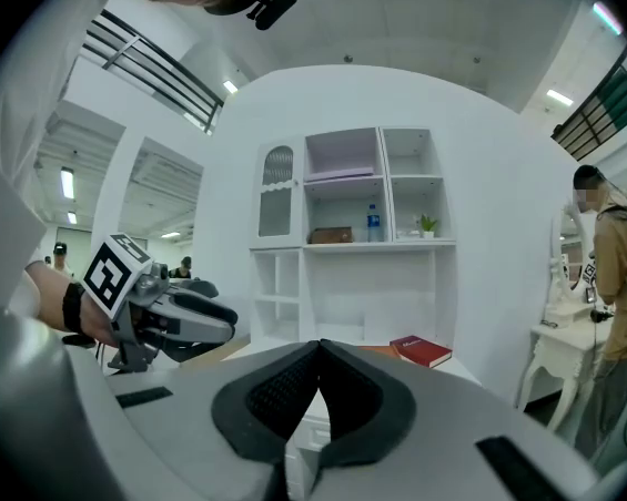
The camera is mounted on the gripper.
Give me the direct distance from the bottle at (374, 225) to point (445, 368). Report lengths in inches. Return JSON. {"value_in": 28.6}
Quick one: depth of point (169, 213)? Report lengths in inches. Return JSON. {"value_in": 111.9}
